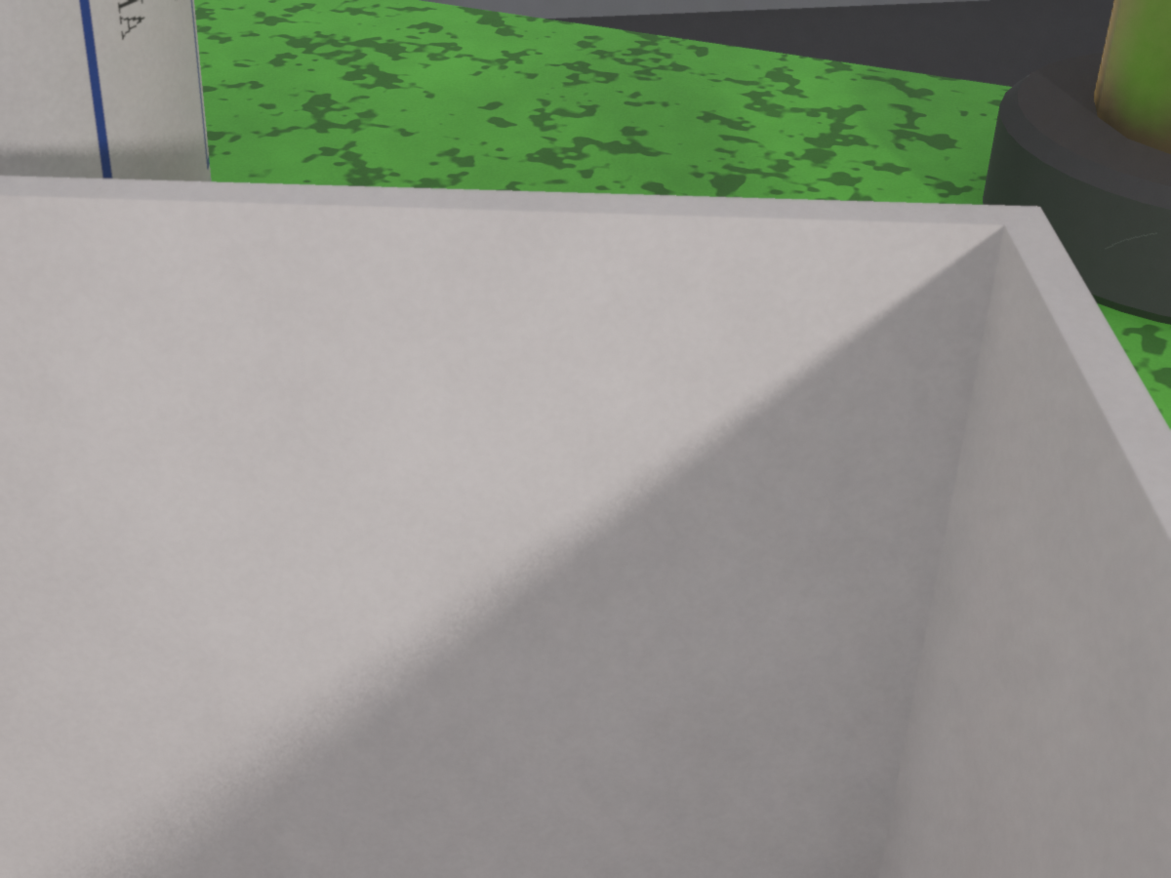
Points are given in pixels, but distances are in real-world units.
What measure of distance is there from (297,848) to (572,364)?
0.079 m

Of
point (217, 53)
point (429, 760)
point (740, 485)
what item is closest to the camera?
point (740, 485)

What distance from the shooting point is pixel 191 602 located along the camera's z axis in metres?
0.184

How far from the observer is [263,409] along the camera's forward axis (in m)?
0.170

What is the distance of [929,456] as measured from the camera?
0.174 meters

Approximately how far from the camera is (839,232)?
0.160m

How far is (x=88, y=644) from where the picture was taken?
188mm

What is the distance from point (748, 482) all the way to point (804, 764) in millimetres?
43

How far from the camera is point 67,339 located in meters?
0.166

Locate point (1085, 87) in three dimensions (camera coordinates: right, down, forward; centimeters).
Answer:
(13.5, -9.5, 43.8)

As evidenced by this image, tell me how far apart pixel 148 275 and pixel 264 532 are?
0.033m

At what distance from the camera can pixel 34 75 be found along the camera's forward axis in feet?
0.649

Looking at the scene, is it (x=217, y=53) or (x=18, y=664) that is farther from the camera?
(x=217, y=53)

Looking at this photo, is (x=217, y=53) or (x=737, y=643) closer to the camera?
(x=737, y=643)

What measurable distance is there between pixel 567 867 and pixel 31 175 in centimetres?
11.1

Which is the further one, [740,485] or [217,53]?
[217,53]

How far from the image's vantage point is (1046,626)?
14.3cm

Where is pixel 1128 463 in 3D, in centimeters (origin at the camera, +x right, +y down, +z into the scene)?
(4.2, 0.2, 12.4)

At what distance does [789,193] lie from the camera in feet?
1.502

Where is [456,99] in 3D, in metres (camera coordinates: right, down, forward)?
(-0.041, -0.107, 0.510)

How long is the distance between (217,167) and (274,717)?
0.967 feet

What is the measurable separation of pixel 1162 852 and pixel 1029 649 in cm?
3.4

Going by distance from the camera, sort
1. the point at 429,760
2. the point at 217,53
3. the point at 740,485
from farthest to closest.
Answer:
1. the point at 217,53
2. the point at 429,760
3. the point at 740,485
